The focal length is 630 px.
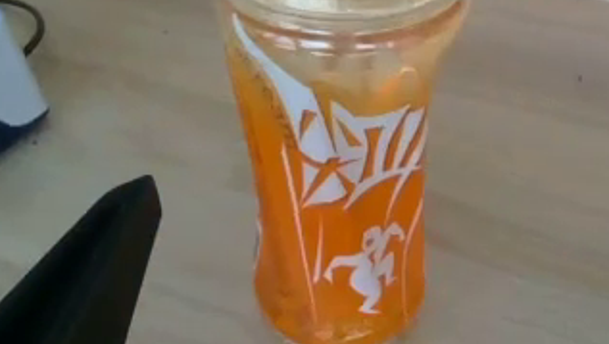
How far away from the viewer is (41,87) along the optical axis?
0.396 metres

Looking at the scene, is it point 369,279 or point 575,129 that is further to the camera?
point 575,129

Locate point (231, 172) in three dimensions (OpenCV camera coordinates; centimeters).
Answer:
(-3.6, 0.1, 32.3)

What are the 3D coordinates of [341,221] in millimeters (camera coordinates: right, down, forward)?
(12, 16, 201)

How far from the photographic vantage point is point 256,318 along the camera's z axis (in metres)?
0.261

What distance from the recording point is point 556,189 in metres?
0.303

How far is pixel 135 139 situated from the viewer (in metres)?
0.346

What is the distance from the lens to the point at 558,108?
0.346m

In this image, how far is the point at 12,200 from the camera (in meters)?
0.321

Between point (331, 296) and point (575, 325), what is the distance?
107 mm

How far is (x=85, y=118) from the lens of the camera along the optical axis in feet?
1.200

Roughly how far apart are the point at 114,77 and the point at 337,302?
0.755 ft

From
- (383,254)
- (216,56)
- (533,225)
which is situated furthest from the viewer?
(216,56)

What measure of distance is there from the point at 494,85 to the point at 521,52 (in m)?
0.040

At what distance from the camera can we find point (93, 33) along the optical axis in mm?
429

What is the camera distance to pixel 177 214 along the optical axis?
0.304 metres

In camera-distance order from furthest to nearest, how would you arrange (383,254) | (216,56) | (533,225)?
(216,56)
(533,225)
(383,254)

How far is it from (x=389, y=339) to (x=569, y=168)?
0.460 ft

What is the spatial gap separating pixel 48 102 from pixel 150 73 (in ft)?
0.197

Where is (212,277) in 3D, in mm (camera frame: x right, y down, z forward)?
(-40, 46, 276)

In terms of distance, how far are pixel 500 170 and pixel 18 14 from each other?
346mm

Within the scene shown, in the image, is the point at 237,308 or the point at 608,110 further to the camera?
the point at 608,110

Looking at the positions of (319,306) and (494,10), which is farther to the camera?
(494,10)
